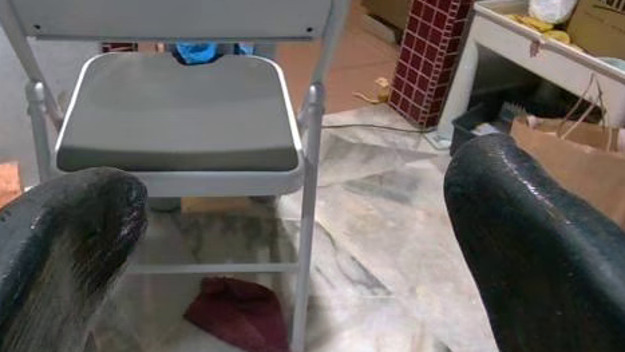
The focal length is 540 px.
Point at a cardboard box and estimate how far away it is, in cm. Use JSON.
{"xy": [621, 20], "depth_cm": 122.3}
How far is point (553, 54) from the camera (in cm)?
121.5
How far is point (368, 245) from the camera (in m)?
1.21
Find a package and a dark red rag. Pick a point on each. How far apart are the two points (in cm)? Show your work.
Package: pixel (606, 165), depth ≈ 96.0 cm
Dark red rag: pixel (237, 311), depth ≈ 103.8 cm
Gap across the image ≈ 71.7 cm
Depth gap = 103.8 - 96.0 = 7.8 cm
Distance = sqrt(gap across the image^2 + depth gap^2) = sqrt(71.7^2 + 7.8^2) = 72.1 cm
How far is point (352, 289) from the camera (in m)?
1.10
